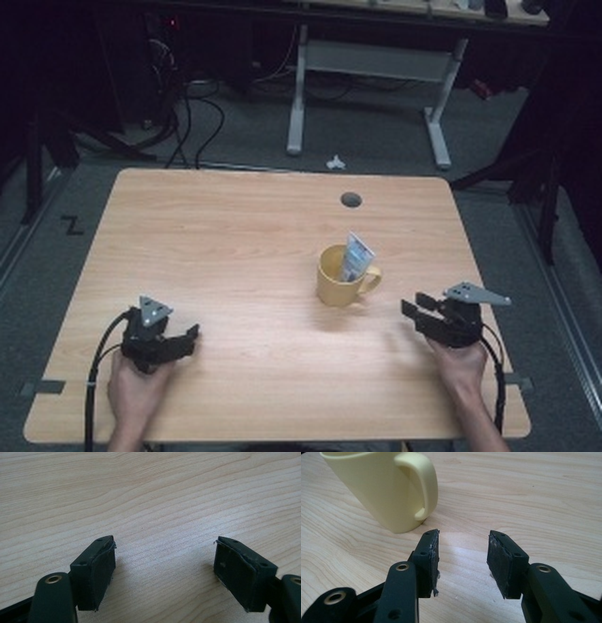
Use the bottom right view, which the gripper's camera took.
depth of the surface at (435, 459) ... 0.321 m
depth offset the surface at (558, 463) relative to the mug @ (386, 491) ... 0.107 m
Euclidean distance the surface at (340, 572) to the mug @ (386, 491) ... 0.110 m
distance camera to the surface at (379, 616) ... 0.046 m
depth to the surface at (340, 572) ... 0.176 m
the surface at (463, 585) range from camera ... 0.148 m
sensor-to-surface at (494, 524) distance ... 0.189 m
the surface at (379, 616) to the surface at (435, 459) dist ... 0.332 m
